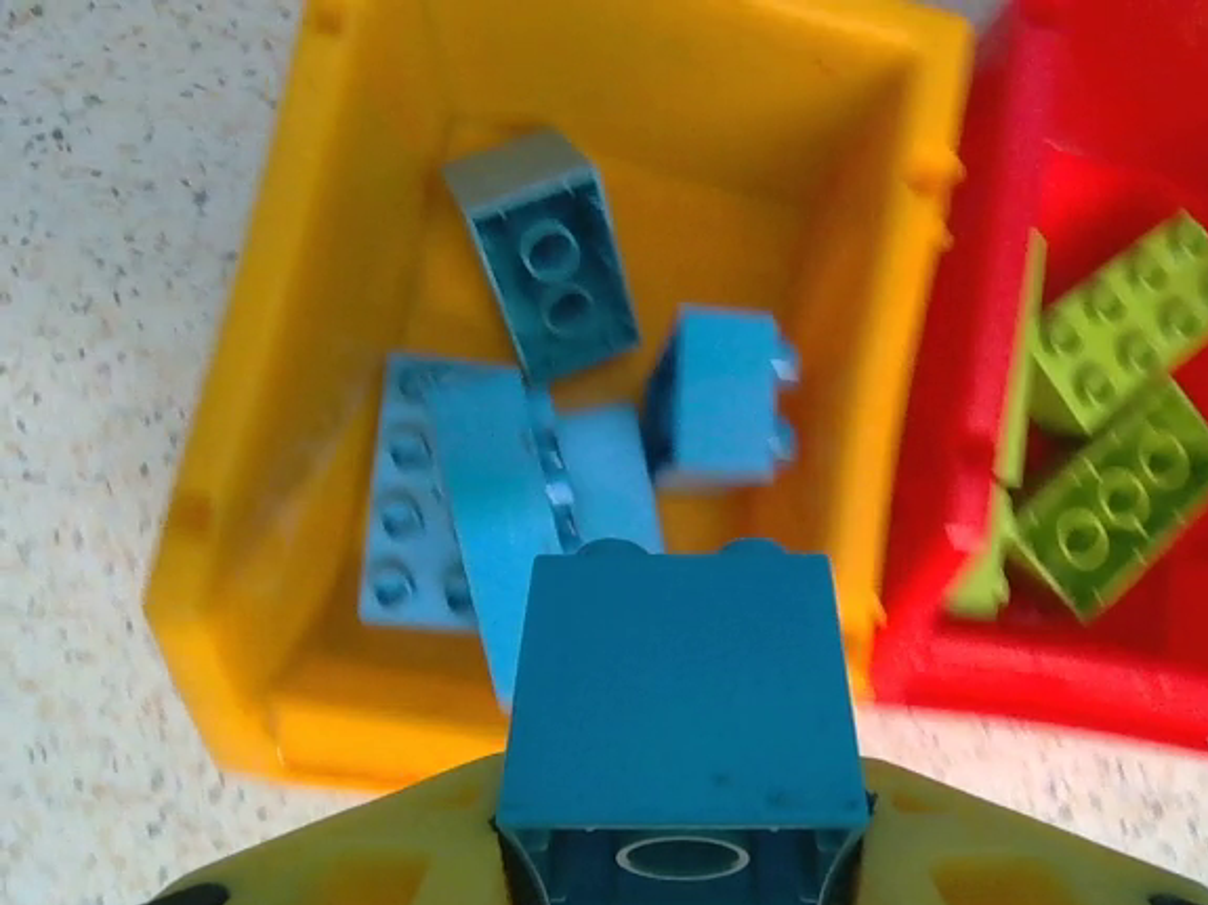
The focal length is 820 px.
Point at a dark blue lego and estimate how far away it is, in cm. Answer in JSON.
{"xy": [683, 786], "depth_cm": 7.3}
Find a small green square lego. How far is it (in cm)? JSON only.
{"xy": [1114, 509], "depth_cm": 21.6}
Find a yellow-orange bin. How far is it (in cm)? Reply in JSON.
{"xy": [767, 137], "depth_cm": 19.2}
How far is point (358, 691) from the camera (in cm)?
17.3
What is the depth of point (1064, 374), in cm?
21.5
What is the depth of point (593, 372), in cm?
21.6
